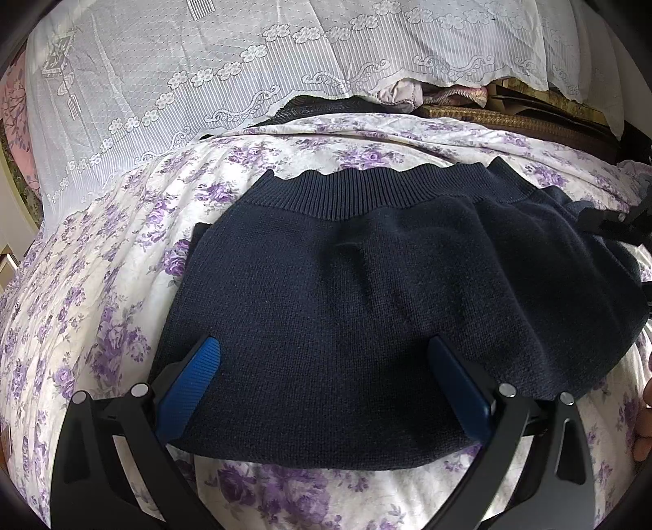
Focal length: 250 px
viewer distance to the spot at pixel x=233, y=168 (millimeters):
286
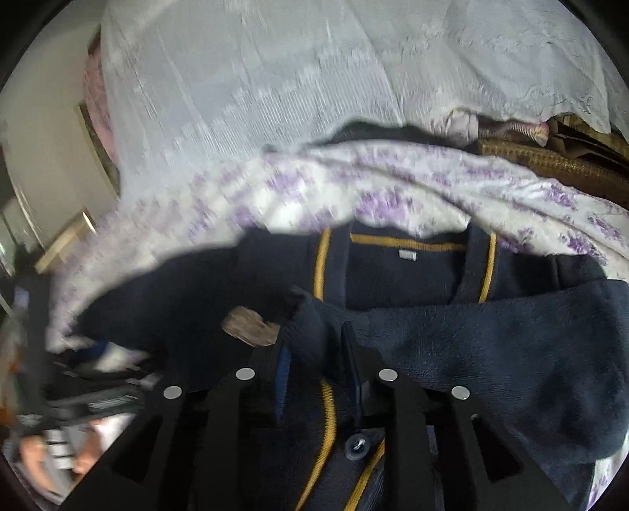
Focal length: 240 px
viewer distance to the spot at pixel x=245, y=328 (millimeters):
172
